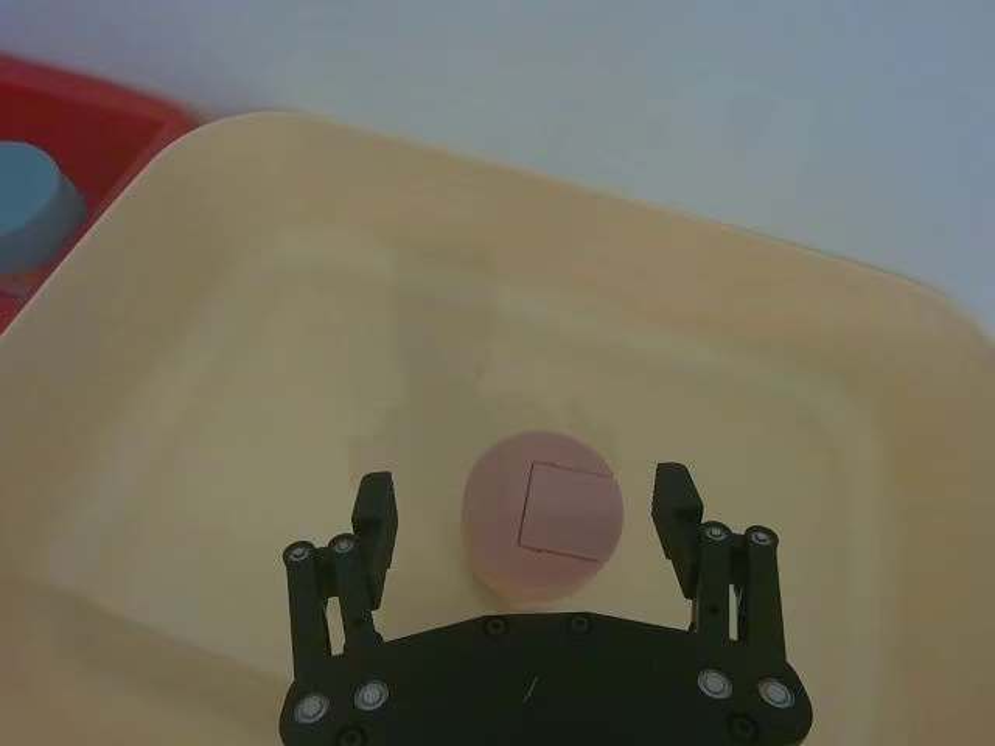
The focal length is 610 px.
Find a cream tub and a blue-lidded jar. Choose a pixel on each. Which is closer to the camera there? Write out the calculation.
Cream tub: at (233, 310), depth ≈ 30.1 cm
Blue-lidded jar: at (24, 202), depth ≈ 22.2 cm
Depths: 22.2 < 30.1
Closer to the camera: blue-lidded jar
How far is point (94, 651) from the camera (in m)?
0.231
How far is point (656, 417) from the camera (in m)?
0.291
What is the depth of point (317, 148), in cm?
27.4
